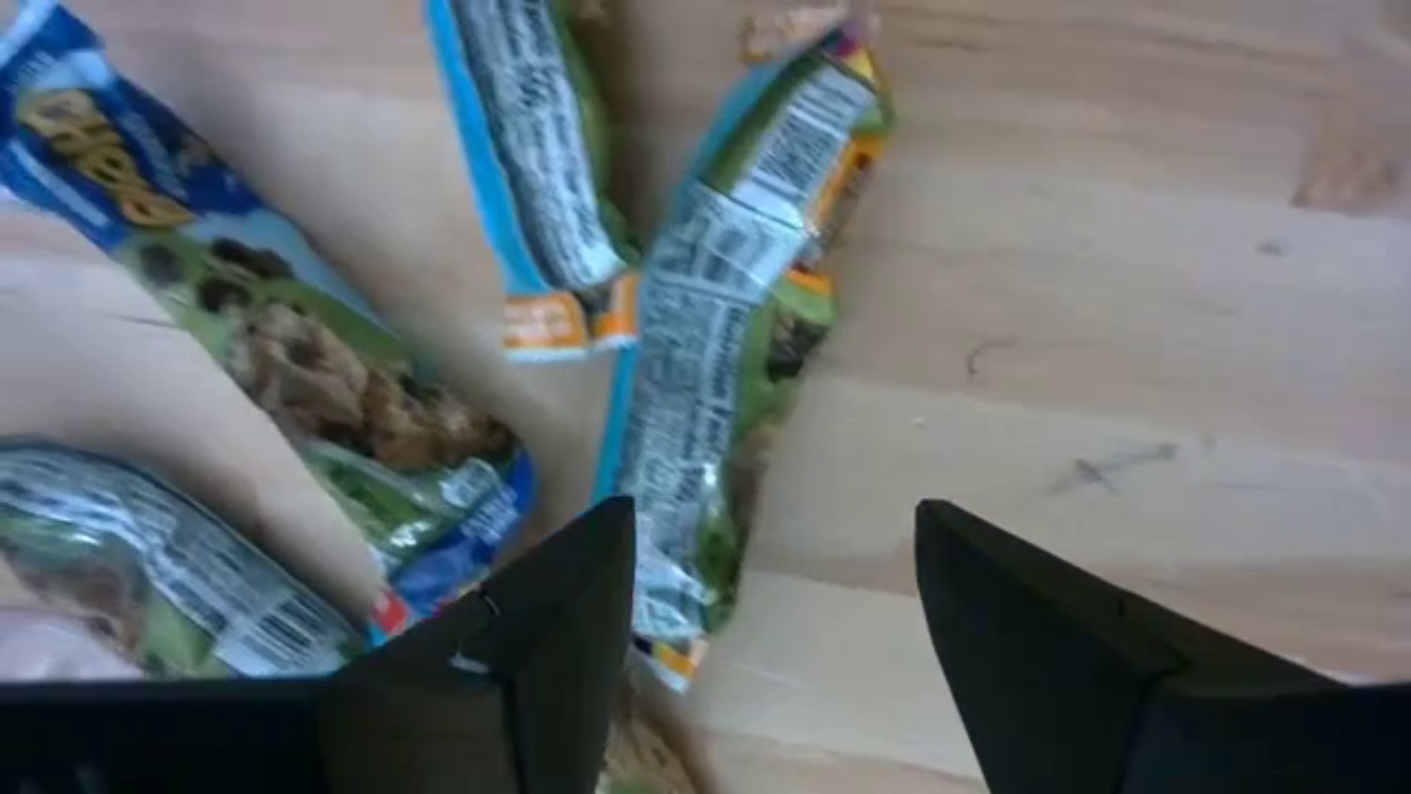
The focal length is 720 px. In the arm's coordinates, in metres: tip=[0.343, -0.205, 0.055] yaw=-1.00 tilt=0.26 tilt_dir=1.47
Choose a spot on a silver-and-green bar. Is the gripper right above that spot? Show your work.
Silver-and-green bar: pixel (717, 331)
Spot straight below the gripper: (802, 455)
Error right in the picture: about -0.013 m
Error up in the picture: about 0.028 m
Picture right, in the arm's axes = (cos(yaw), sin(yaw)) = (cos(-1.00), sin(-1.00)) = (0.540, -0.841)
Picture up, in the arm's axes = (-sin(yaw), cos(yaw)) = (0.841, 0.540)
Move = error right * picture right + error up * picture up = -0.013 * (0.540, -0.841) + 0.028 * (0.841, 0.540) = (0.017, 0.026) m
Goal = tip + move = (0.343, -0.205) + (0.017, 0.026) = (0.360, -0.179) m
Distance to move = sqrt(0.017^2 + 0.026^2) = 0.031 m
Lined up (within 0.02 m)? 0.031 >= 0.02, so no
